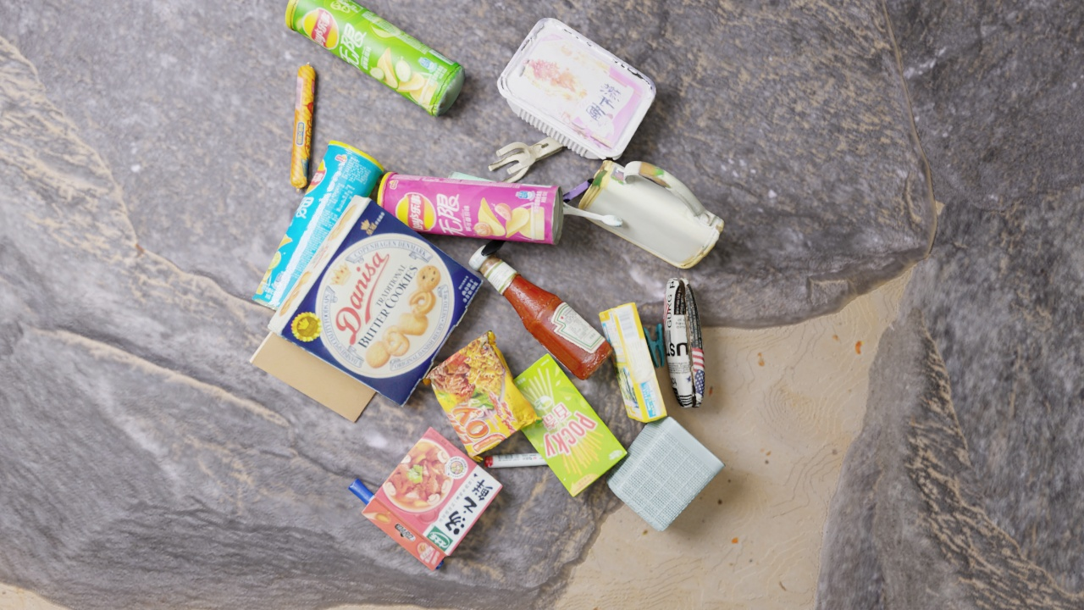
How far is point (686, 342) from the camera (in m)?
0.936
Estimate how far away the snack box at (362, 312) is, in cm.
89.9
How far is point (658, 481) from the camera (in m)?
0.893
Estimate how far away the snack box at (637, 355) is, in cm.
94.4
